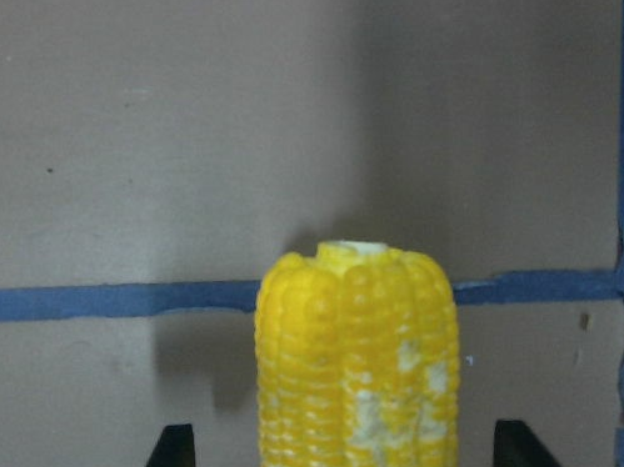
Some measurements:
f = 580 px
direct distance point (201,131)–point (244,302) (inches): 2.1
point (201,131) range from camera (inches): 6.6
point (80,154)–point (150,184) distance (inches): 0.9
